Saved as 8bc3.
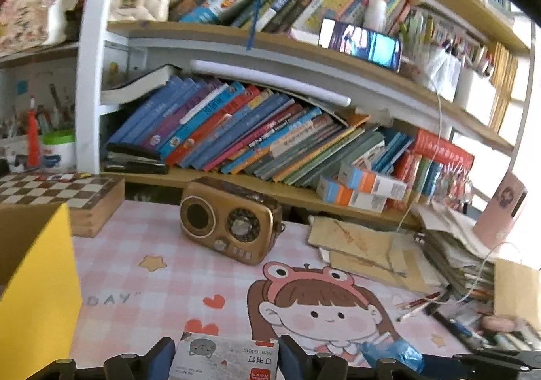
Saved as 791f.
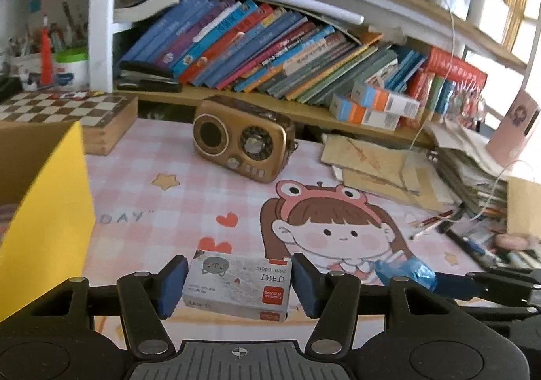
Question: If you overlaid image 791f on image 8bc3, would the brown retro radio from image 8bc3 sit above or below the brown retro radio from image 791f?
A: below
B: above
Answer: A

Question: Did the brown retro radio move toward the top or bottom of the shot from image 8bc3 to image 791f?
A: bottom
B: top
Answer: B

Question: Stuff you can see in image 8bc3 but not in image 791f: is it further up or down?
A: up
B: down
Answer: A

